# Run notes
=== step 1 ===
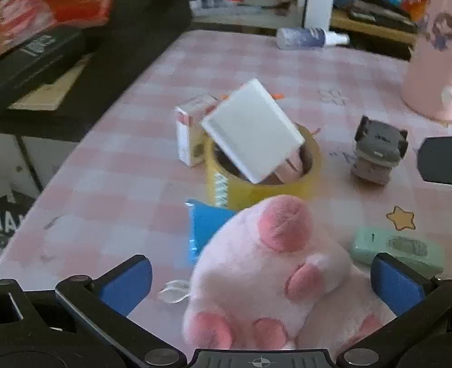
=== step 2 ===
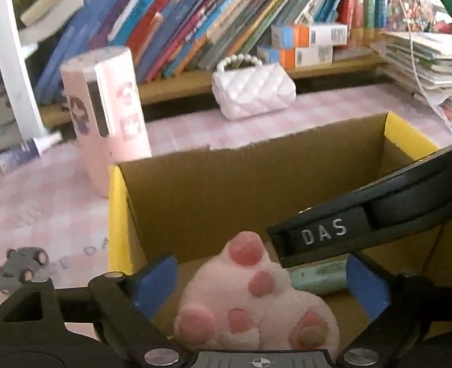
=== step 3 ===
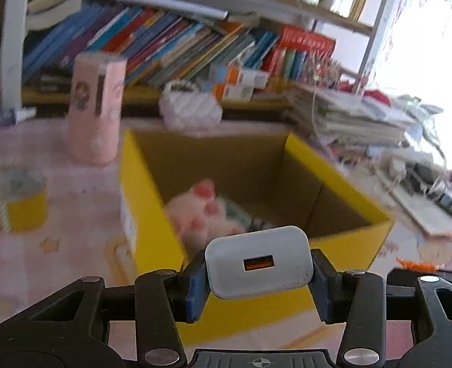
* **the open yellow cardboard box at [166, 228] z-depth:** 253 mm
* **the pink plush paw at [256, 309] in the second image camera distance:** 194 mm
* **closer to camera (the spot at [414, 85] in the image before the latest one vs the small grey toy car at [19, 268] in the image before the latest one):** the small grey toy car at [19, 268] in the image before the latest one
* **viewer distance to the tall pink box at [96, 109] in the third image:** 463 mm
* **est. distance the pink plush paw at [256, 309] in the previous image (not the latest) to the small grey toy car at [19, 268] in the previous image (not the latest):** 210 mm
